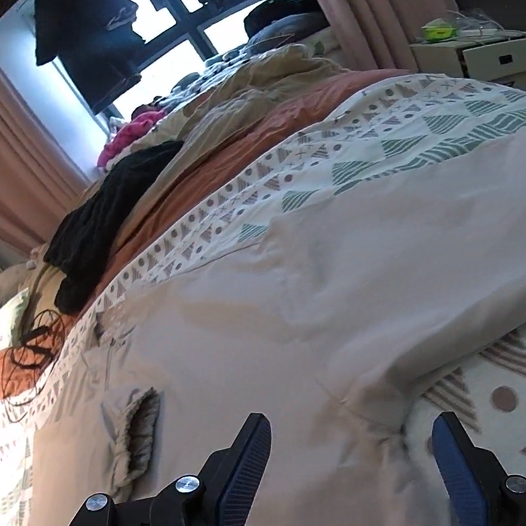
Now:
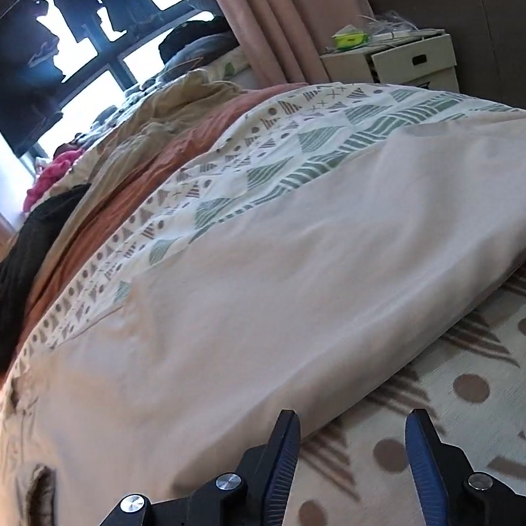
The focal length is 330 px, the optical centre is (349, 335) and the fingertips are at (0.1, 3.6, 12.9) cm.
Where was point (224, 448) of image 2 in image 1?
[417, 356]
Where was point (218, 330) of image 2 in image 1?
[389, 263]
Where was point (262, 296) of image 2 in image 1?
[432, 240]
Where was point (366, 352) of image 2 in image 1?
out of view
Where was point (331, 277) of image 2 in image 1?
[494, 232]
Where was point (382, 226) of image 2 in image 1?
out of view
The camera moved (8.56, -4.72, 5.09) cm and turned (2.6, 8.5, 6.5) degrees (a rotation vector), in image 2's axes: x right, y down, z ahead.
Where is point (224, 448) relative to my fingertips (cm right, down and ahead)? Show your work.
Match in image 1: (417, 356)
Lens distortion: too large to triangulate
Depth ≈ 16.2 cm
Right of the camera ≈ -6.7 cm
Down from the camera ≈ 6.1 cm
From the fingertips = (right, down, depth) - fingertips = (-6.7, 6.1, 16.2) - (0.1, 3.6, 12.9) = (-6.8, 2.5, 3.3) cm
Would the fingertips close on that exact spot? no
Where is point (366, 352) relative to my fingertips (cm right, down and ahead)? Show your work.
Match in image 1: out of view, so can't triangulate
Depth ≈ 15.1 cm
Right of the camera = (x - centre x) * depth / focal length = (366 - 349) * 15.1 / 330 = 0.8 cm
Down from the camera = (y - centre y) * depth / focal length = (352 - 335) * 15.1 / 330 = 0.8 cm
From the fingertips = (right, down, depth) - fingertips = (0.8, 0.8, 15.1) - (0.1, 3.6, 12.9) = (0.7, -2.8, 2.2) cm
Would the fingertips close on that exact spot? no
